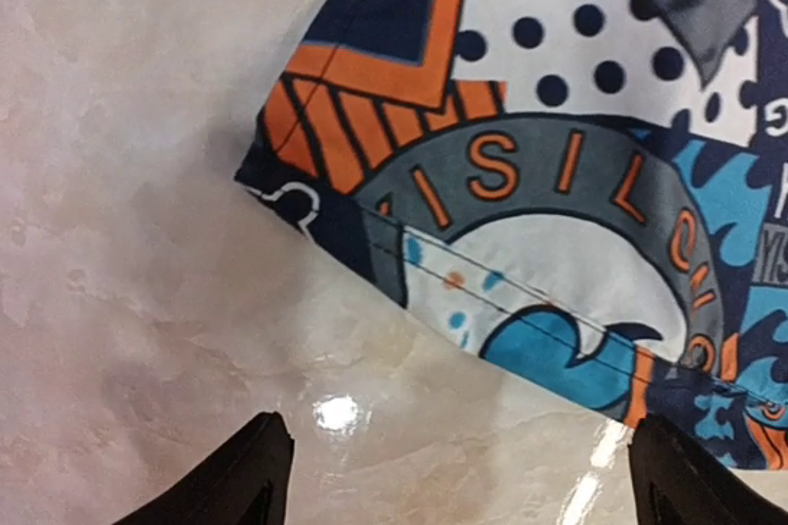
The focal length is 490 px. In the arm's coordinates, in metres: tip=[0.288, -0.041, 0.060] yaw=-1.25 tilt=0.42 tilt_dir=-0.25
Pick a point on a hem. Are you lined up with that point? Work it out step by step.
Hem: at (476, 300)
Spot straight below the gripper: (415, 341)
Error right in the image ≈ 0.018 m
Error up in the image ≈ 0.016 m
Image right, in the arm's axes = (cos(yaw), sin(yaw)) = (cos(-1.25), sin(-1.25)) = (0.315, -0.949)
Image up, in the arm's axes = (-sin(yaw), cos(yaw)) = (0.949, 0.315)
Move = error right × image right + error up × image up = 0.018 × (0.315, -0.949) + 0.016 × (0.949, 0.315) = (0.021, -0.012) m
Target = tip + move = (0.288, -0.041) + (0.021, -0.012) = (0.309, -0.053) m
Distance to move = √(0.021² + (-0.012)²) = 0.024 m
Lined up (within 0.02 m)? 0.024 ≥ 0.02, so no
